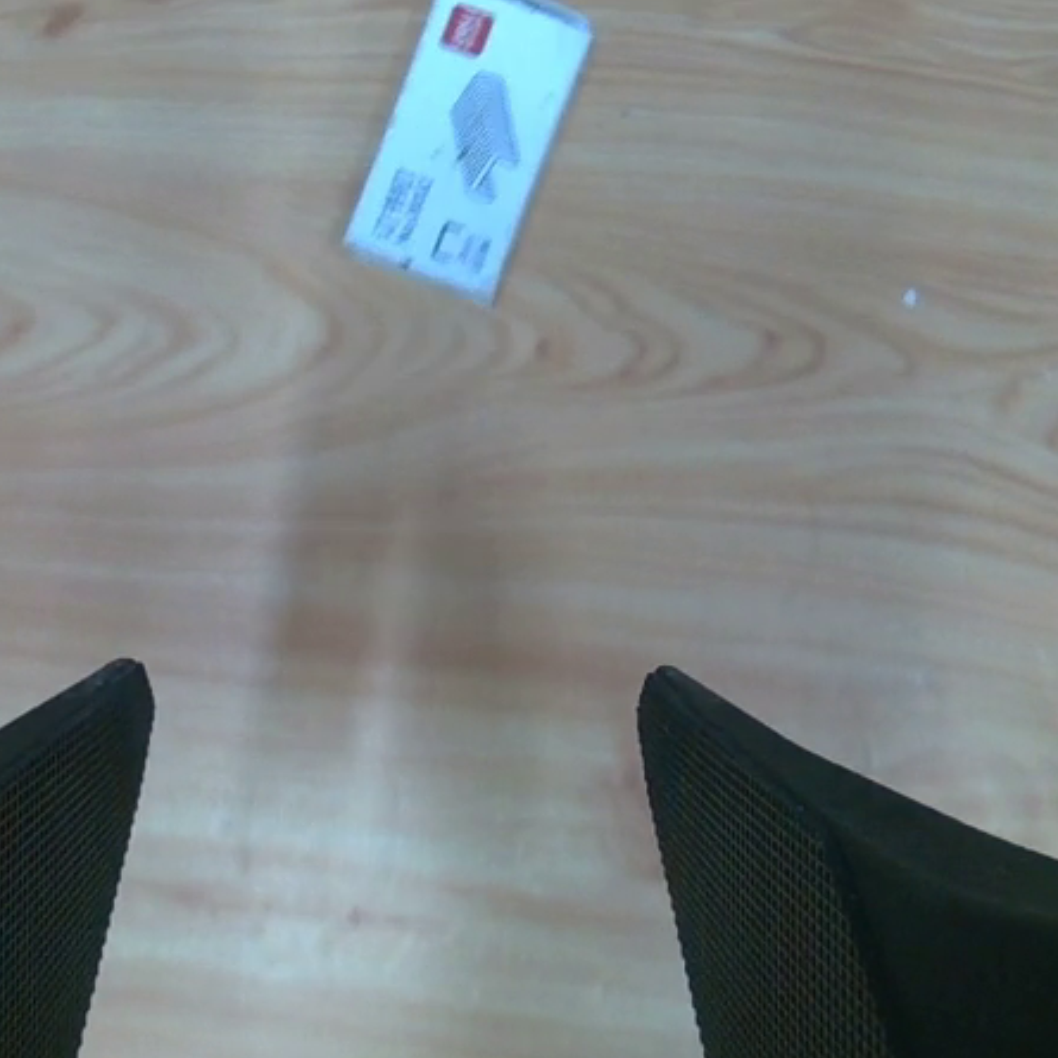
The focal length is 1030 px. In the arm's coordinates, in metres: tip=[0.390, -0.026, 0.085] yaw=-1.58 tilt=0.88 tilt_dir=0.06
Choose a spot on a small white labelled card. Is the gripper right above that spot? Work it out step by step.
Small white labelled card: pixel (500, 53)
Going straight down, the gripper lands at: (424, 644)
Gap right in the image ≈ 0.014 m
Gap up in the image ≈ 0.115 m
Image right, in the arm's axes = (cos(yaw), sin(yaw)) = (cos(-1.58), sin(-1.58)) = (-0.009, -1.000)
Image up, in the arm's axes = (-sin(yaw), cos(yaw)) = (1.000, -0.009)
Move = gap right × image right + gap up × image up = 0.014 × (-0.009, -1.000) + 0.115 × (1.000, -0.009) = (0.115, -0.015) m
New position = tip + move = (0.390, -0.026) + (0.115, -0.015) = (0.505, -0.041) m
Length of the move = √(0.115² + (-0.015)²) = 0.116 m
Lined up (within 0.02 m)? 0.116 ≥ 0.02, so no
